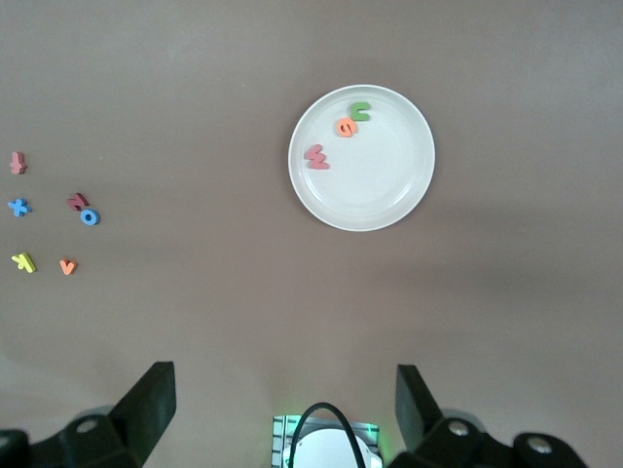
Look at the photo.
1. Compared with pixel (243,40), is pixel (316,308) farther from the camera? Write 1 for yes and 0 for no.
1
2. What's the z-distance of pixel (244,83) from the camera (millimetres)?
around 513 millimeters
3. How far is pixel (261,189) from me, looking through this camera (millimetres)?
around 559 millimeters
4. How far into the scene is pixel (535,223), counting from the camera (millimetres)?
around 549 millimeters
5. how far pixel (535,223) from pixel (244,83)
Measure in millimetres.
around 462 millimeters
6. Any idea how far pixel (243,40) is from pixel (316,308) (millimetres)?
around 408 millimeters
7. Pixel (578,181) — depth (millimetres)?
around 527 millimeters
